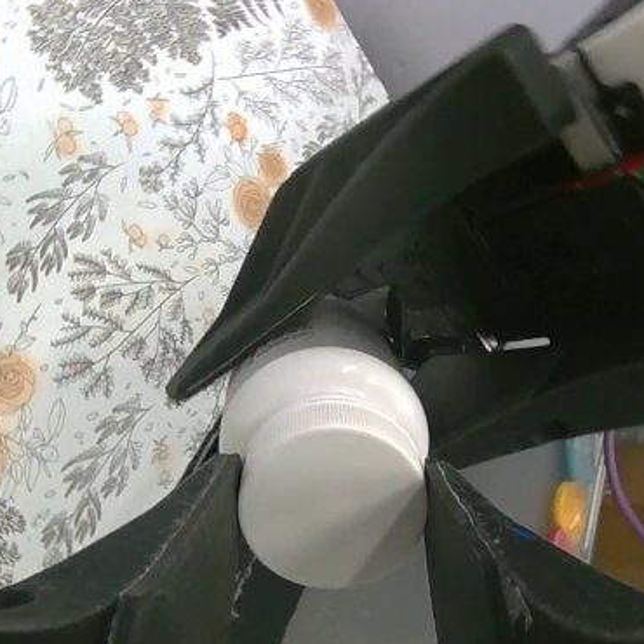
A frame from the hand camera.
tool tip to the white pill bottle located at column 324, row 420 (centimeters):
2.1
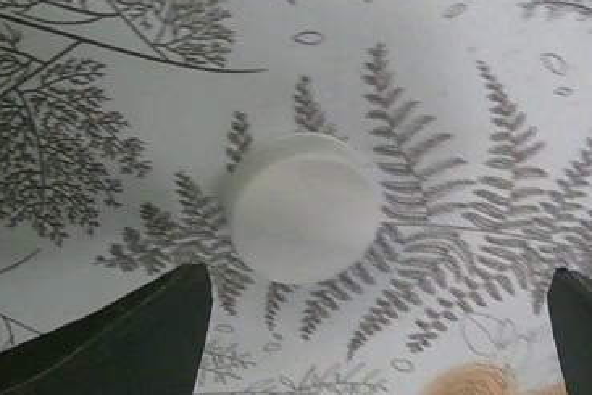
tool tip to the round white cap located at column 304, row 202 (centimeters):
3.3
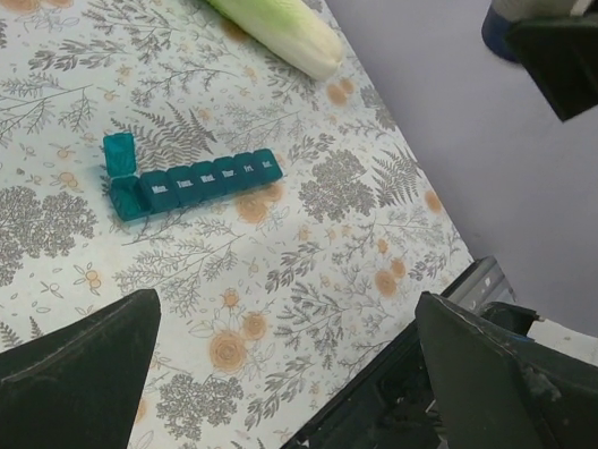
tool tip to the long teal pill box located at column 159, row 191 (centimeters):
31.6
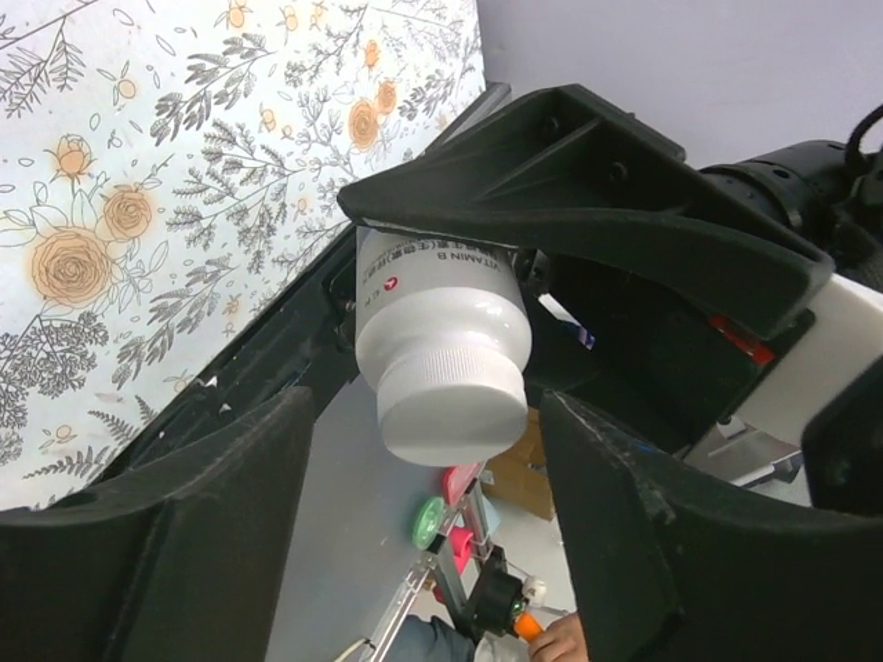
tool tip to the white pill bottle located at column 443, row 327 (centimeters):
2.5
